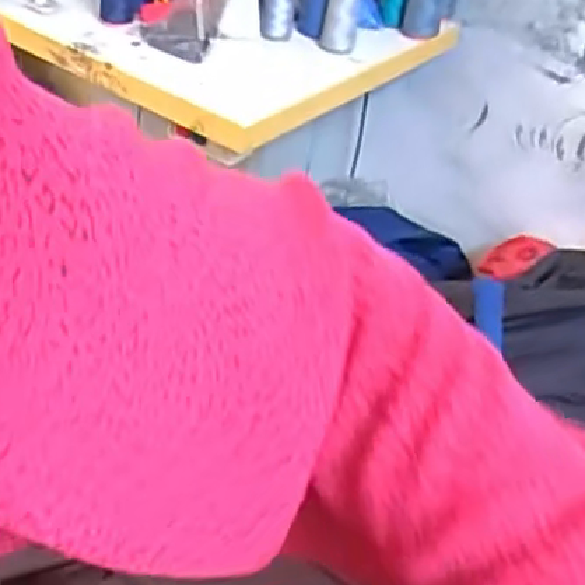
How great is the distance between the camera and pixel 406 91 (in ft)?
4.800

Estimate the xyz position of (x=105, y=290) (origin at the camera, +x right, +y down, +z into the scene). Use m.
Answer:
(-0.042, 0.000, 0.197)

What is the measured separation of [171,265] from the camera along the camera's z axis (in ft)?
0.712

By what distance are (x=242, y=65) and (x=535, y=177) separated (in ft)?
1.668

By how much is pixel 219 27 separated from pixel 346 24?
176 millimetres

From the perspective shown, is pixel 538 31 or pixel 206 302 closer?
pixel 206 302

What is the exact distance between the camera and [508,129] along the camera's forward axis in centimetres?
139.4

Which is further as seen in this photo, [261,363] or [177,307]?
[261,363]

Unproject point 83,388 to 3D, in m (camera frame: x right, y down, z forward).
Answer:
(-0.048, 0.022, 0.200)

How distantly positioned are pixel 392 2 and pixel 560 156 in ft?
1.157

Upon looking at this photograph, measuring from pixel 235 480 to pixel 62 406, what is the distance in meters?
0.065

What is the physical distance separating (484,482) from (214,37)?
99.9 cm

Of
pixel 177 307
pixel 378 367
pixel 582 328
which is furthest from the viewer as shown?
pixel 582 328

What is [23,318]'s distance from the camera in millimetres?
182

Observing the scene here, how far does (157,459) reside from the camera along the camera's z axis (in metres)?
0.223

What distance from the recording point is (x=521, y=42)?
132.6 cm

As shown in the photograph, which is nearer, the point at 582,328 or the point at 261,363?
the point at 261,363

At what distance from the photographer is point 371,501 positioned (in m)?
0.266

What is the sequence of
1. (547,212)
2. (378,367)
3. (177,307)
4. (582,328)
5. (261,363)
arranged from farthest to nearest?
(547,212) → (582,328) → (378,367) → (261,363) → (177,307)

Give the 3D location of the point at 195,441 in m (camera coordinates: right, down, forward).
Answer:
(-0.026, 0.040, 0.234)

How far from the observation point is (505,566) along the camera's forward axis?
245 millimetres

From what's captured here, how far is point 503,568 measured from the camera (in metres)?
0.245

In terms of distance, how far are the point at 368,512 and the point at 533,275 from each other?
500 mm
